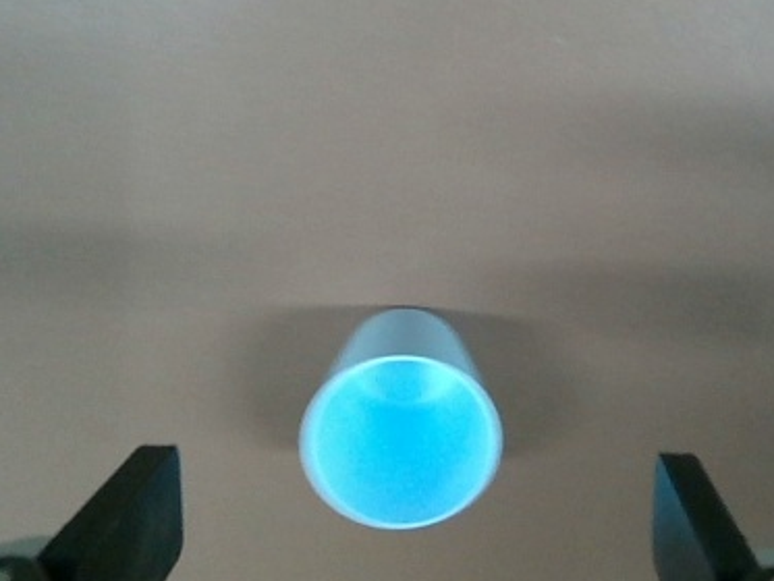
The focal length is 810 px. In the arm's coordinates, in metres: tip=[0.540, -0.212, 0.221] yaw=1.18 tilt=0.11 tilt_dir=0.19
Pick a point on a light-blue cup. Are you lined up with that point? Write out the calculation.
Light-blue cup: at (401, 426)
Going straight down, the gripper lands at: (419, 237)
Error right in the picture ~ -0.012 m
Error up in the picture ~ -0.085 m
Picture right, in the arm's axes = (cos(yaw), sin(yaw)) = (cos(1.18), sin(1.18)) = (0.381, 0.925)
Picture up, in the arm's axes = (-sin(yaw), cos(yaw)) = (-0.925, 0.381)
Move = error right * picture right + error up * picture up = -0.012 * (0.381, 0.925) + (-0.085) * (-0.925, 0.381) = (0.074, -0.043) m
New position = tip + move = (0.540, -0.212) + (0.074, -0.043) = (0.614, -0.255) m
Distance to move = sqrt(0.074**2 + (-0.043)**2) = 0.086 m
Lined up (within 0.02 m)? 0.086 >= 0.02, so no
